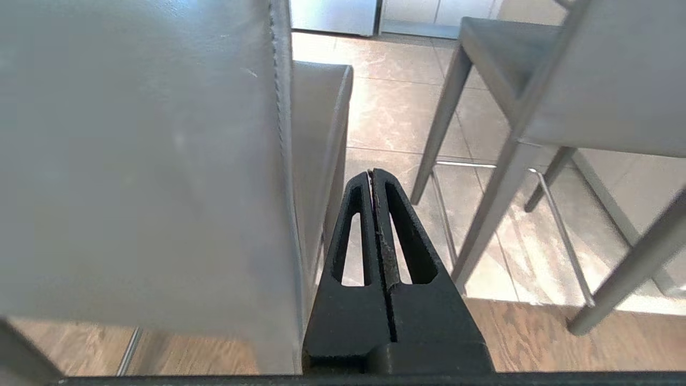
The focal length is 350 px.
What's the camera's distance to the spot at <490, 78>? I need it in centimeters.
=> about 61.7 cm
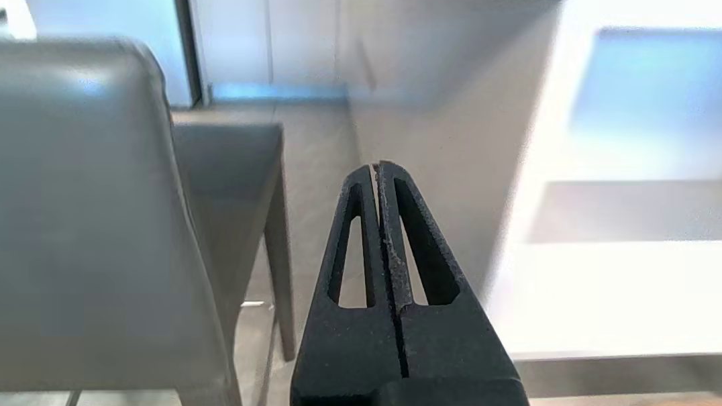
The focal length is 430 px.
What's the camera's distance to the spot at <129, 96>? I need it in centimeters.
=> about 19.8 cm
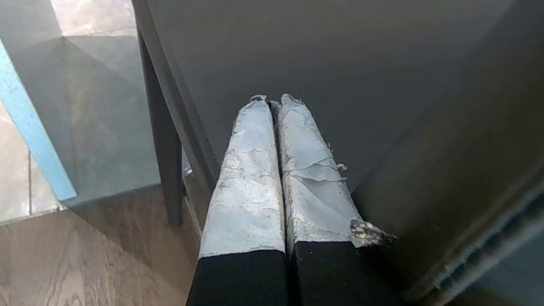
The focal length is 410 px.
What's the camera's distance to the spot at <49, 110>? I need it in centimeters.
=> about 77.6 cm
